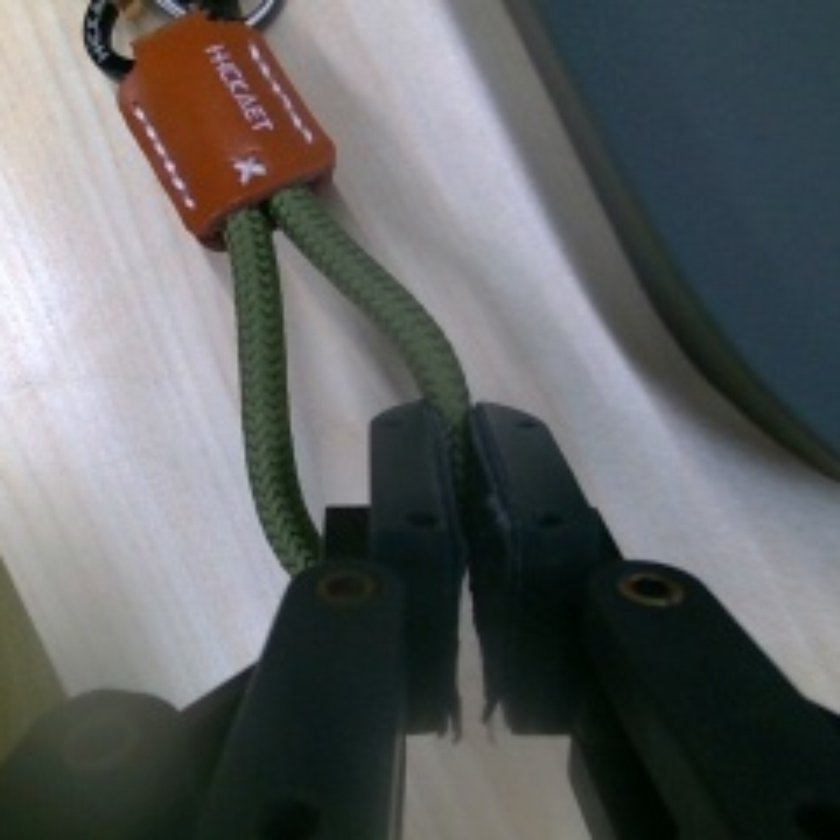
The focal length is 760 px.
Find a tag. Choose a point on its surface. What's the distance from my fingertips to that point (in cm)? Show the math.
Where the fingertips would meet: pixel (444, 463), depth ≈ 11.2 cm
Tag: pixel (229, 131), depth ≈ 12.4 cm
Forward = object depth - fingertip depth = 12.4 - 11.2 = 1.2 cm
Right of the fingertips ≈ -3.4 cm
Down from the fingertips ≈ -5.4 cm
Total distance = √(forward² + right² + down²) = √(1.2² + (-3.4)² + (-5.4)²) = 6.5 cm
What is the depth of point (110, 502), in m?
0.144
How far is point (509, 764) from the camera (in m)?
0.137
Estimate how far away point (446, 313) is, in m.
0.131
